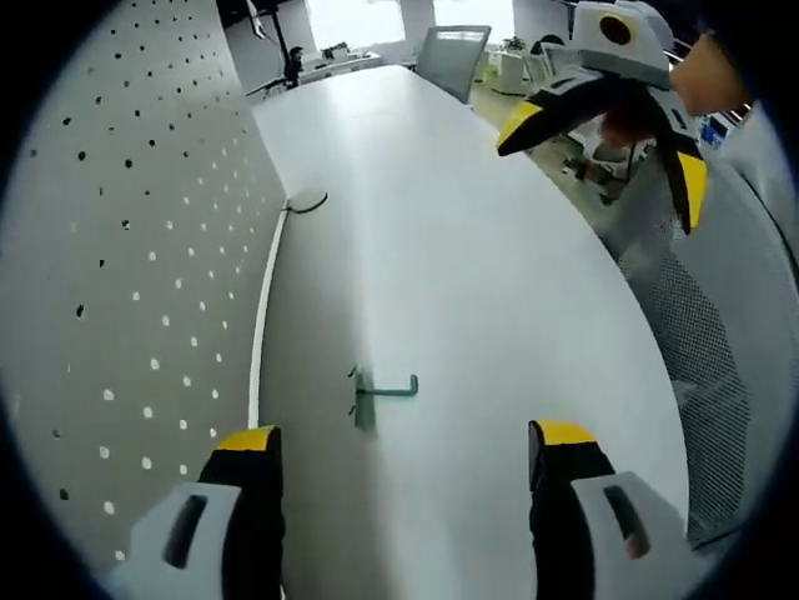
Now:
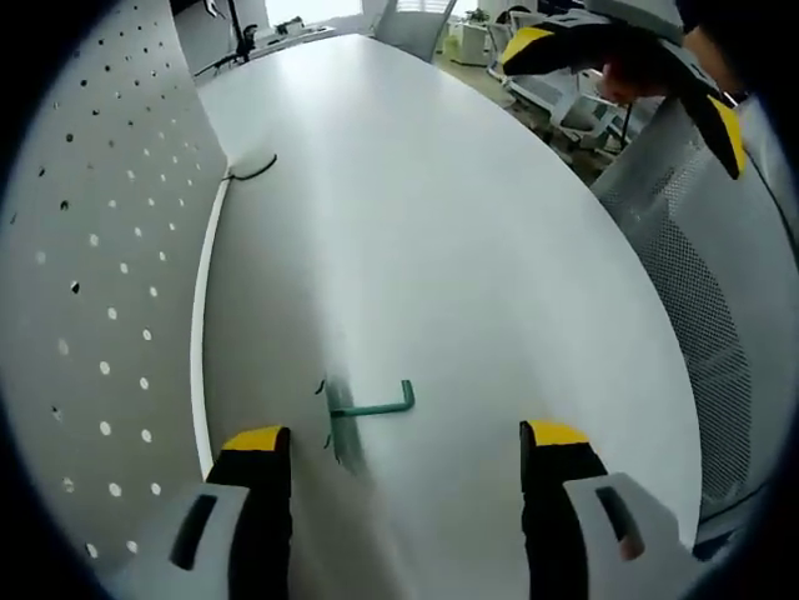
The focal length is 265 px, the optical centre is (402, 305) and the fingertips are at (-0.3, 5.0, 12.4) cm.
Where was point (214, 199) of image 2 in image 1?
[274, 227]
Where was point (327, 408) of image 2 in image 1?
[355, 387]
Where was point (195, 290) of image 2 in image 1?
[257, 312]
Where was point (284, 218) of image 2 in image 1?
[333, 249]
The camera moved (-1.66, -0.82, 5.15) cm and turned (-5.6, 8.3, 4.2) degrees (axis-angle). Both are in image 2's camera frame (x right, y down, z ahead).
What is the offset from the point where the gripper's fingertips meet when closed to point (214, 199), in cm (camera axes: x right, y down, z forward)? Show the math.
Same point in image 1: (274, 227)
Lens distortion: too large to triangulate
Depth ≈ 18.2 cm
Right of the camera ≈ -17.3 cm
Down from the camera ≈ -9.7 cm
From the fingertips = (right, down, depth) − fingertips = (-17.3, -9.7, 18.2) − (-0.3, 5.0, 12.4) = (-17.0, -14.7, 5.8) cm
Between the fingers? no
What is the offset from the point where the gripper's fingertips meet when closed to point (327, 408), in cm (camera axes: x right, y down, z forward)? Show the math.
Same point in image 1: (355, 387)
Lens distortion: too large to triangulate
Depth ≈ 12.3 cm
Right of the camera ≈ -3.8 cm
Down from the camera ≈ 5.2 cm
From the fingertips = (right, down, depth) − fingertips = (-3.8, 5.2, 12.3) − (-0.3, 5.0, 12.4) = (-3.5, 0.2, -0.1) cm
Between the fingers? maybe
